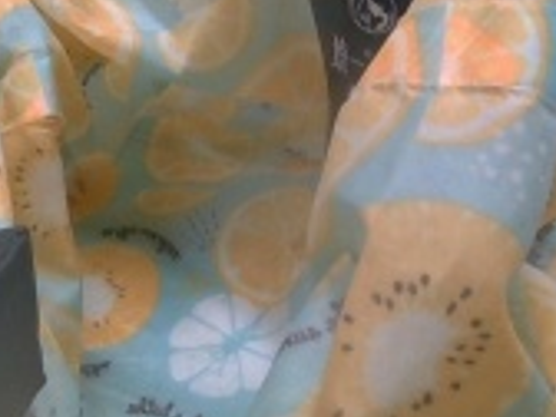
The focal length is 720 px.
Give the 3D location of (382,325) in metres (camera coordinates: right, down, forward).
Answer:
(0.015, 0.017, 0.102)

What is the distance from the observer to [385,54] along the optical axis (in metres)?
0.12

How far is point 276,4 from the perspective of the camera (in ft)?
0.66

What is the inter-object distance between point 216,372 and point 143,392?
21 mm

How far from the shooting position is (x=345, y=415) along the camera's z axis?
101mm

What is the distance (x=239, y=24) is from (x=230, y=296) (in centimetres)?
8.3

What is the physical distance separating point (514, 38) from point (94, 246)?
0.17 metres

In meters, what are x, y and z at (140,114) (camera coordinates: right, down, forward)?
(-0.042, -0.029, 0.218)

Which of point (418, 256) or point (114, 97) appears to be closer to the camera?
point (418, 256)

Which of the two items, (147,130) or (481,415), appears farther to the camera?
(147,130)

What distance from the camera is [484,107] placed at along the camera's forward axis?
0.11 meters

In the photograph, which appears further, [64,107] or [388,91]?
[64,107]

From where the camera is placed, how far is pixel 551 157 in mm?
108

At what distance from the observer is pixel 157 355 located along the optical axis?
0.692 ft

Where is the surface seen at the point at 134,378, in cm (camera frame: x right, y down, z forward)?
(-4.1, 4.9, 20.4)

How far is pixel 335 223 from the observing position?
111 millimetres

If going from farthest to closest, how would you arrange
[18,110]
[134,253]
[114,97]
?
[134,253] > [114,97] > [18,110]

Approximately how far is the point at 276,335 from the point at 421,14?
11.9cm

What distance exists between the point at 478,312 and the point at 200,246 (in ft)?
0.50

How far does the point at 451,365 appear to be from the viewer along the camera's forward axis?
10.1cm

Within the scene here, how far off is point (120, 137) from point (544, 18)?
14.1 cm

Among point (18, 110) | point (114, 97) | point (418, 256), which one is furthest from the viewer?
point (114, 97)

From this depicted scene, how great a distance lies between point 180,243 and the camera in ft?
0.80
